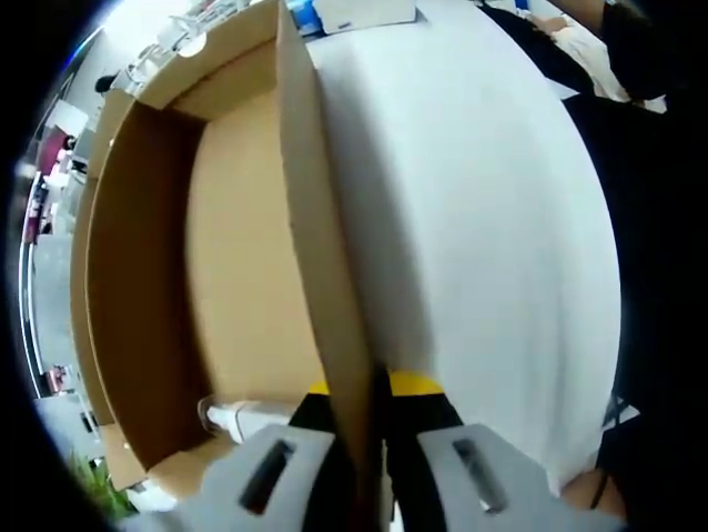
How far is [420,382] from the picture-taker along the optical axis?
0.294 feet

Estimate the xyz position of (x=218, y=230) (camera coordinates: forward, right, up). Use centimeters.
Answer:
(15.1, -10.1, 2.6)

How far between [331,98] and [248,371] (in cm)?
20.6

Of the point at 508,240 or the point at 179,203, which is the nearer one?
the point at 508,240

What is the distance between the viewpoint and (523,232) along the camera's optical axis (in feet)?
0.370

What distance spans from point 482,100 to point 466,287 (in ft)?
0.460

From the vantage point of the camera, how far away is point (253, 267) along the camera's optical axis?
0.141 metres

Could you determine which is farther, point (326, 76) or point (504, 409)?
point (326, 76)

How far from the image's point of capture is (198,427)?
124 mm

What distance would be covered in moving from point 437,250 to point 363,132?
9.1 centimetres

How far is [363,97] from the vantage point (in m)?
0.141

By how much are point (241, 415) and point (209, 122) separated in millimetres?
250

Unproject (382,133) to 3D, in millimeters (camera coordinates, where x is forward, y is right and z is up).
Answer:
(136, 17, 87)

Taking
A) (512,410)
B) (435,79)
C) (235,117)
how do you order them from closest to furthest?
1. (512,410)
2. (435,79)
3. (235,117)

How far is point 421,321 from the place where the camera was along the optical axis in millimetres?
122

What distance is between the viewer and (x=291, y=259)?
13.6 centimetres

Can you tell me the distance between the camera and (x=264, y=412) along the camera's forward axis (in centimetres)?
10.8

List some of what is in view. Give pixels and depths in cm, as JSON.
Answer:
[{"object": "box", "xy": [238, 266], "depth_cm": 14.4}, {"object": "white table", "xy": [487, 222], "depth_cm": 11.8}]
